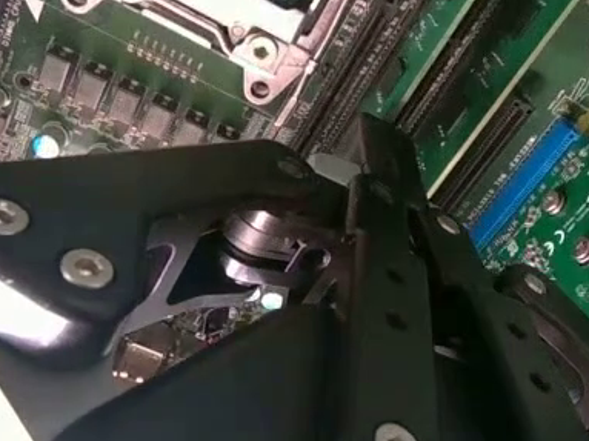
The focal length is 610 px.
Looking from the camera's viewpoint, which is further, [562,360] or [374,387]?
[562,360]

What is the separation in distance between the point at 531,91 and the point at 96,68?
127mm

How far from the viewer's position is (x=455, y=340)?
0.333 feet

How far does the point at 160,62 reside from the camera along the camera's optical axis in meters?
0.176

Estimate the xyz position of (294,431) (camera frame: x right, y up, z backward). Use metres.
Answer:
(0.000, -0.024, -0.071)

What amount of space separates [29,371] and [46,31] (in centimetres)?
12.7

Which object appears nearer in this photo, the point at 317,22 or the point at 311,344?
the point at 311,344

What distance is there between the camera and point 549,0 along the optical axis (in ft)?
0.460

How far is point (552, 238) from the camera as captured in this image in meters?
0.165

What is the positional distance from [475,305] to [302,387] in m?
0.037

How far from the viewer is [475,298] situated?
101 millimetres

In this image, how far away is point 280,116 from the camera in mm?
183

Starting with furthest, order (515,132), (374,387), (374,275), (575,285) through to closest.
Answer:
1. (515,132)
2. (575,285)
3. (374,275)
4. (374,387)

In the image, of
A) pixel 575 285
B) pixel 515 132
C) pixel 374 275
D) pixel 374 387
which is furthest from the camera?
pixel 515 132

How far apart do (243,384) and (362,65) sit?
119 millimetres

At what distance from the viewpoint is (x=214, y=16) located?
16.3cm

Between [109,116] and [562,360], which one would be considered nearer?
[562,360]

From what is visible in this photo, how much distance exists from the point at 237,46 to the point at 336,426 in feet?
0.406

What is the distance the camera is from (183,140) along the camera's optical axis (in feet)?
0.600

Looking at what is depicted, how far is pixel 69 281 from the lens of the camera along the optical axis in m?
0.075

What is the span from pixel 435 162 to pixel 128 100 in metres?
0.091

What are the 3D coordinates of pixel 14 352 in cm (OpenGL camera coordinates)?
(-3.3, -1.6, -7.5)

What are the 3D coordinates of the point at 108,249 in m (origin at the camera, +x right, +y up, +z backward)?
(-0.024, -0.004, -0.081)
